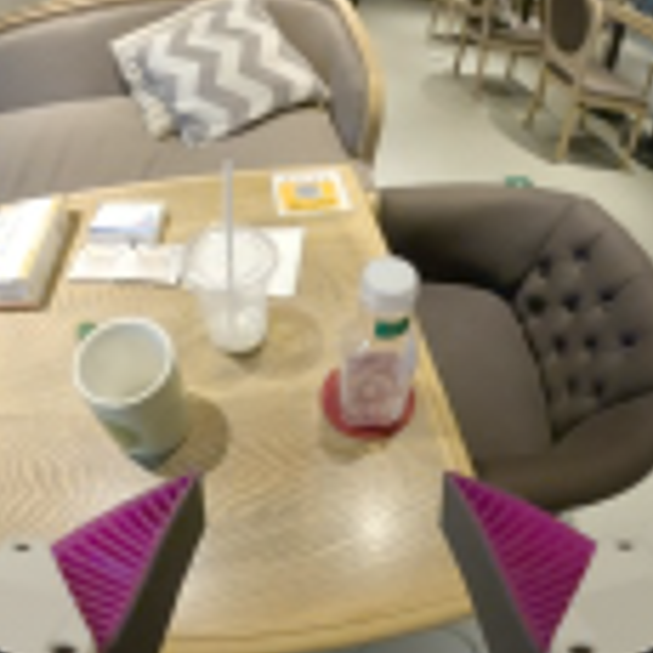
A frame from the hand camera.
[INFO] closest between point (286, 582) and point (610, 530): point (286, 582)
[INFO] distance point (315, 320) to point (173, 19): 1.165 m
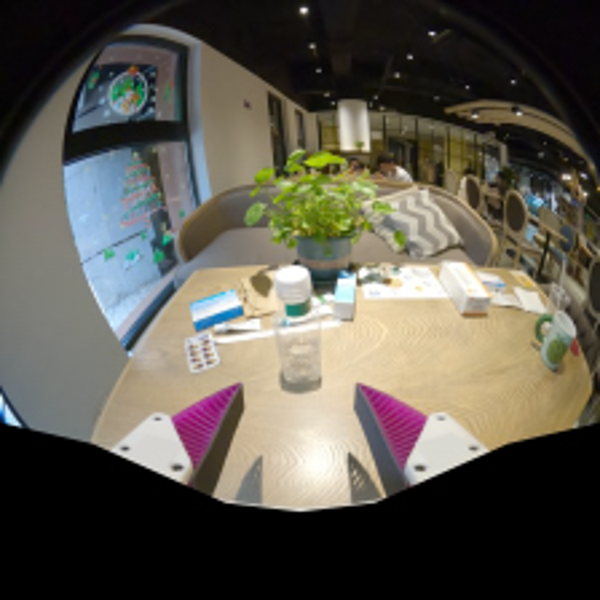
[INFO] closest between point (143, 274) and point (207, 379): point (207, 379)
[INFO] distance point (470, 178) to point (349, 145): 2.973 m
